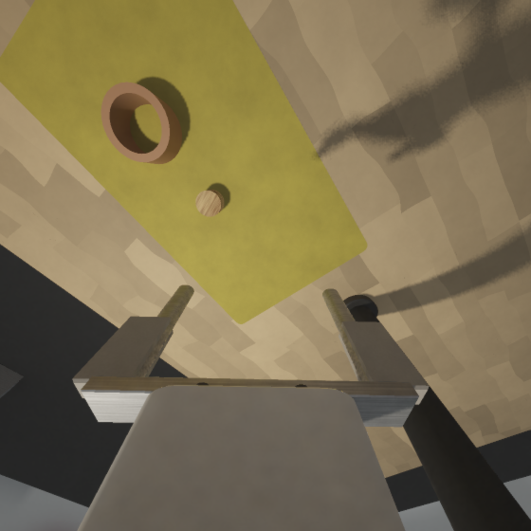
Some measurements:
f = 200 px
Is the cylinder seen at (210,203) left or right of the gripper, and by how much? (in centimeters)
Left 9.4 centimeters
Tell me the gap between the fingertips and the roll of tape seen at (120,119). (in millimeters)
377 millimeters
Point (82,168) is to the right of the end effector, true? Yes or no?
No
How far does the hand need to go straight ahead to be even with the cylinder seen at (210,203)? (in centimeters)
24.8 centimeters
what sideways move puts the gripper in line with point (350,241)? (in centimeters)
Right 18.3 centimeters
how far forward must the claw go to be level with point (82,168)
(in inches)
11.1 inches
